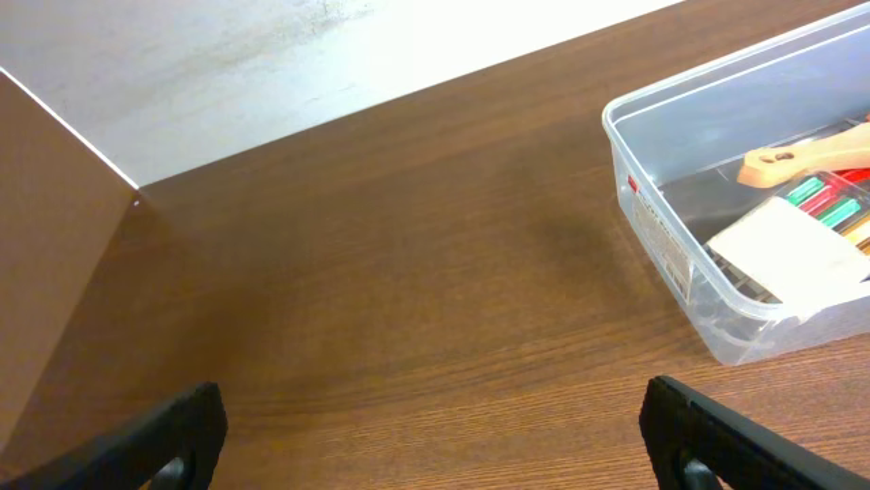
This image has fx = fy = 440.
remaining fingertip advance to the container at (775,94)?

0.276 m.

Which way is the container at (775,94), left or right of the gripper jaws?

Right.

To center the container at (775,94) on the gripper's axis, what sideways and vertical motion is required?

Right by 0.256 m and up by 0.030 m.

